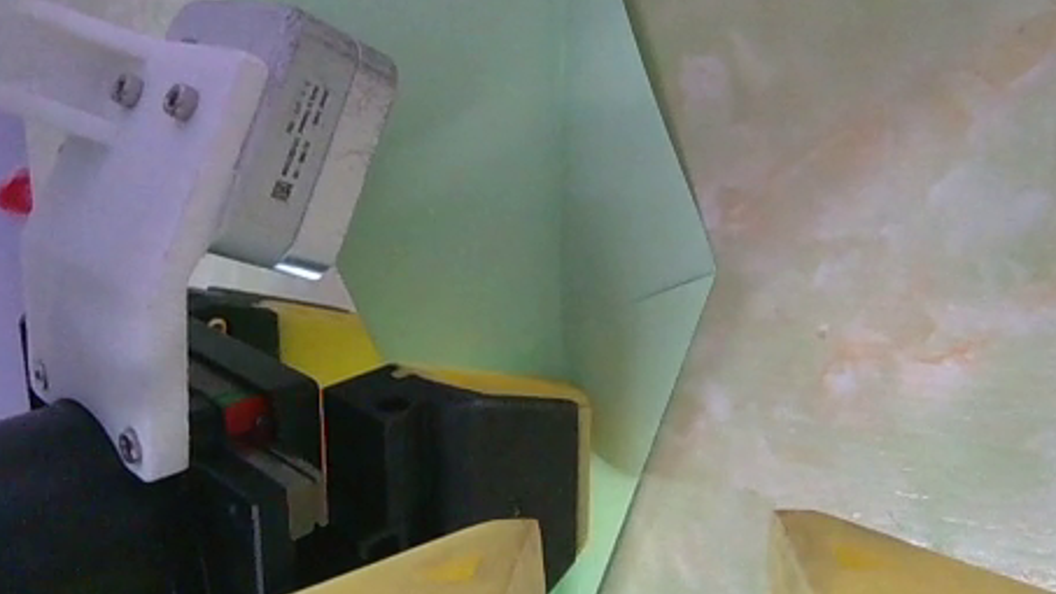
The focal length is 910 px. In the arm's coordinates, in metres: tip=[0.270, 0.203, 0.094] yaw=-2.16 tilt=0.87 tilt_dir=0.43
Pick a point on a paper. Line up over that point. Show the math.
Paper: pixel (525, 238)
Spot straight below the gripper: (1006, 406)
Offset right in the image ≈ -0.124 m
Offset up in the image ≈ 0.025 m
Image right, in the arm's axes = (cos(yaw), sin(yaw)) = (cos(-2.16), sin(-2.16)) = (-0.556, -0.831)
Image up, in the arm's axes = (-sin(yaw), cos(yaw)) = (0.831, -0.556)
Move = offset right · image right + offset up · image up = -0.124 · (-0.556, -0.831) + 0.025 · (0.831, -0.556) = (0.090, 0.089) m
Goal = tip + move = (0.270, 0.203) + (0.090, 0.089) = (0.360, 0.292) m
Distance to move = √(0.090² + 0.089²) = 0.127 m
Lined up to begin with (within 0.02 m)? 0.127 ≥ 0.02, so no
